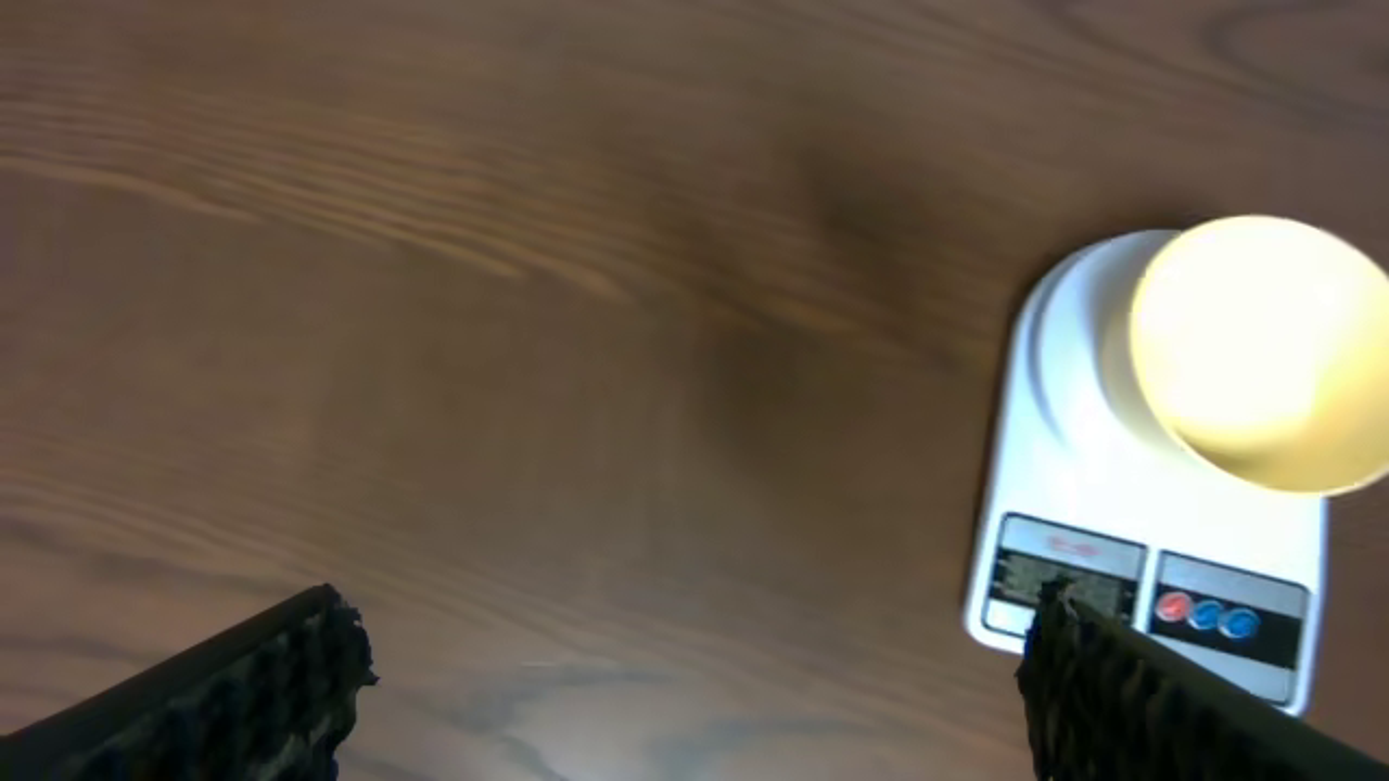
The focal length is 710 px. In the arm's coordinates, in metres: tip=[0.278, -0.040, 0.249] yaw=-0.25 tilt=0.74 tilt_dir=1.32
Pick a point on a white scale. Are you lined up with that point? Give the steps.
White scale: at (1188, 549)
Where the gripper would land if lowered vertically: (696, 607)
Offset right in the picture ≈ 0.228 m
Offset up in the picture ≈ 0.027 m
Picture right, in the arm's axes = (cos(yaw), sin(yaw)) = (cos(-0.25), sin(-0.25)) = (0.969, -0.247)
Picture up, in the arm's axes = (-sin(yaw), cos(yaw)) = (0.247, 0.969)
Move = offset right × picture right + offset up × picture up = 0.228 × (0.969, -0.247) + 0.027 × (0.247, 0.969) = (0.228, -0.030) m
New position = tip + move = (0.278, -0.040) + (0.228, -0.030) = (0.506, -0.070) m
Distance to move = √(0.228² + (-0.030)²) = 0.230 m
Lined up (within 0.02 m)? 0.230 ≥ 0.02, so no
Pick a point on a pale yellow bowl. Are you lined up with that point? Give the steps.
Pale yellow bowl: at (1262, 296)
Where the gripper would land if lowered vertically: (696, 607)
Offset right in the picture ≈ 0.256 m
Offset up in the picture ≈ 0.138 m
Picture right, in the arm's axes = (cos(yaw), sin(yaw)) = (cos(-0.25), sin(-0.25)) = (0.969, -0.247)
Picture up, in the arm's axes = (-sin(yaw), cos(yaw)) = (0.247, 0.969)
Move = offset right × picture right + offset up × picture up = 0.256 × (0.969, -0.247) + 0.138 × (0.247, 0.969) = (0.282, 0.070) m
New position = tip + move = (0.278, -0.040) + (0.282, 0.070) = (0.560, 0.030) m
Distance to move = √(0.282² + 0.070²) = 0.291 m
Lined up (within 0.02 m)? 0.291 ≥ 0.02, so no
